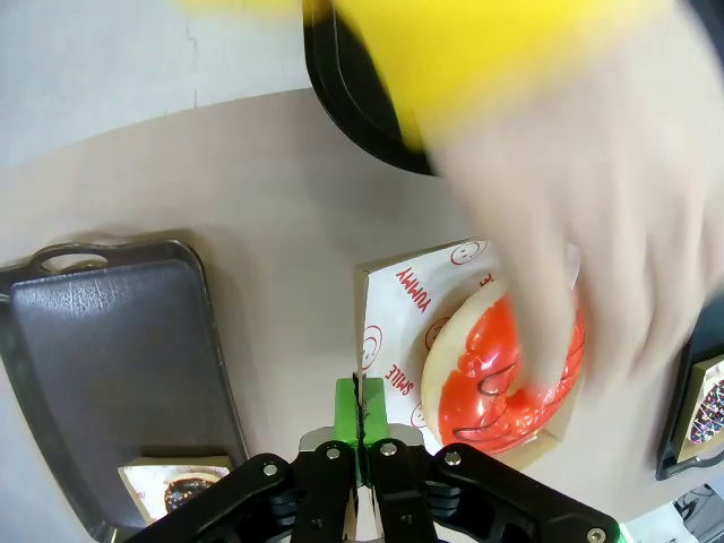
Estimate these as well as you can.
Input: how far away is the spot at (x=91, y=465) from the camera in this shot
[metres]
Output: 0.380 m
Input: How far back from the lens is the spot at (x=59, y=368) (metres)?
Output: 0.349 m
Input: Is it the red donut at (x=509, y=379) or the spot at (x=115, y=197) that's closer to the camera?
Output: the red donut at (x=509, y=379)
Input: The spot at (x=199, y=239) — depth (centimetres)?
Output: 32.9 cm
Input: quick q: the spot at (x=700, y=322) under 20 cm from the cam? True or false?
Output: false
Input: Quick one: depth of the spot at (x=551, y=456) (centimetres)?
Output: 39.5 cm
